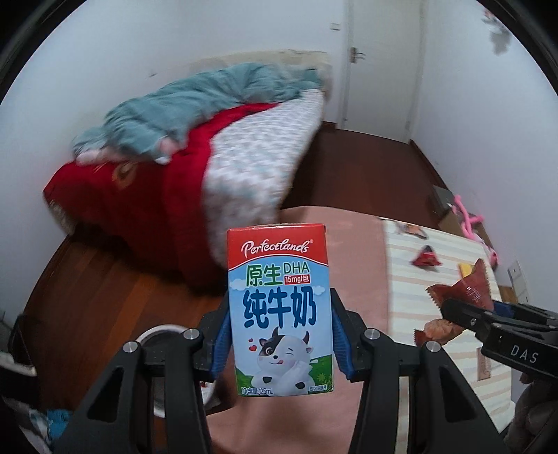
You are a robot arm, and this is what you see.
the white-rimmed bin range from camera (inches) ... 18
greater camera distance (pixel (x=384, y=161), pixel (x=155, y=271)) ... pixel (x=384, y=161)
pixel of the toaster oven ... not in this picture
